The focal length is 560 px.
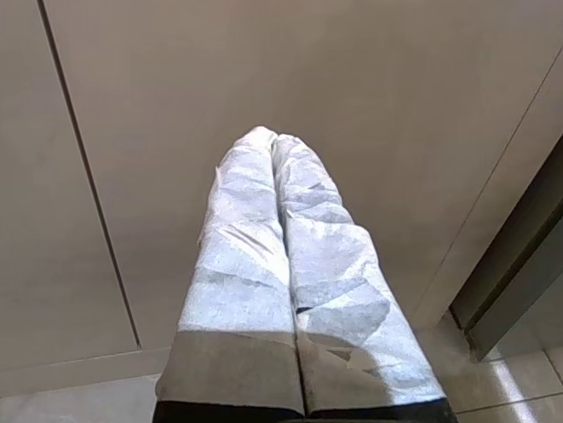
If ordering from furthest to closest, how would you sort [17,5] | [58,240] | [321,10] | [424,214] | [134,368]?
[134,368] > [424,214] > [58,240] > [321,10] > [17,5]

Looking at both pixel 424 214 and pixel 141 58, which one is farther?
pixel 424 214

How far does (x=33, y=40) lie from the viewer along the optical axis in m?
0.398

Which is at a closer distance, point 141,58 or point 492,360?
point 141,58

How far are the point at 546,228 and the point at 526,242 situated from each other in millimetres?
35

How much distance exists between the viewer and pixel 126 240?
2.096ft

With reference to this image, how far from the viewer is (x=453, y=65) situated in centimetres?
54.0

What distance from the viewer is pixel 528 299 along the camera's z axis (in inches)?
33.80

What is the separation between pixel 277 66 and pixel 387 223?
12.83 inches

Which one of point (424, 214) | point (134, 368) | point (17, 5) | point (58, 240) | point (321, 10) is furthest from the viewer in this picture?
point (134, 368)

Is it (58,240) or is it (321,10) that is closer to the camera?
(321,10)

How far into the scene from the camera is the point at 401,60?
1.695 ft

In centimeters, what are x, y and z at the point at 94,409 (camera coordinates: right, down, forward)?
(-31.8, 33.5, 93.1)

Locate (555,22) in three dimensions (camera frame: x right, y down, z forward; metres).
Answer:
(0.251, -0.175, 0.529)

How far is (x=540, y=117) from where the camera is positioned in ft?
2.100

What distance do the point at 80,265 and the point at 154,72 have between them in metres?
0.303

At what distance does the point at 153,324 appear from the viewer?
82.3cm

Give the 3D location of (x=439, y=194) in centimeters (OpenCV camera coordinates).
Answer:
(19.5, -2.3, 72.1)

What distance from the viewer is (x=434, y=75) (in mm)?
545

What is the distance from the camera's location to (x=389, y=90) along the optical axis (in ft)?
1.793

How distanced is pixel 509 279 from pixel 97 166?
0.671 meters

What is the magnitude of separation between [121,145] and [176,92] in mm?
80

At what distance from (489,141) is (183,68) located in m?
0.373
